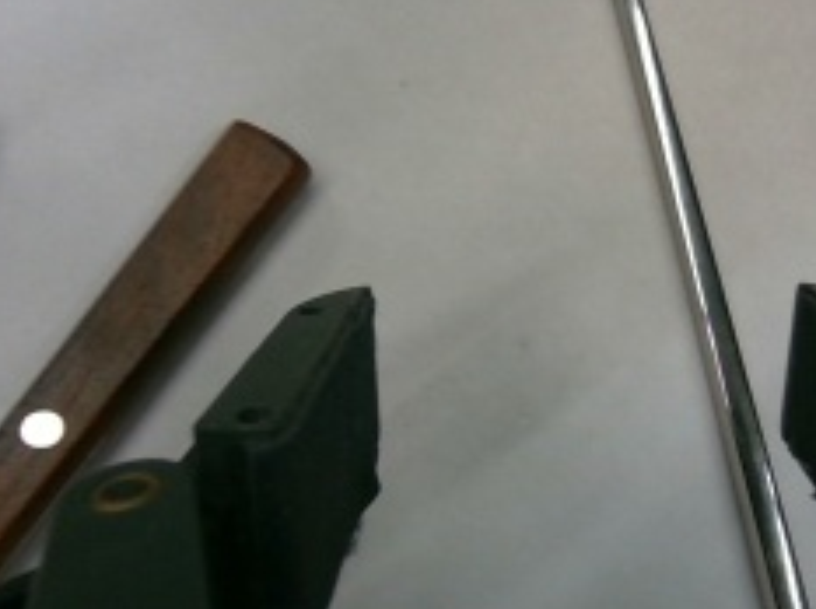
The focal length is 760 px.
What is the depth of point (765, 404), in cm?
14.8
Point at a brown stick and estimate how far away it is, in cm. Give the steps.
Pixel: (250, 176)
Endpoints: (49, 364), (113, 413)
Span in the image = √((113 - 49)² + (413 - 364)²) = 81 px
Physical span ≈ 1.3 cm
Distance = focal length × physical span / span in the image = 760 × 1.3 / 81 = 12.2 cm
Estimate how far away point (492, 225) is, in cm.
14.7
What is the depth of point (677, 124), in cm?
15.6
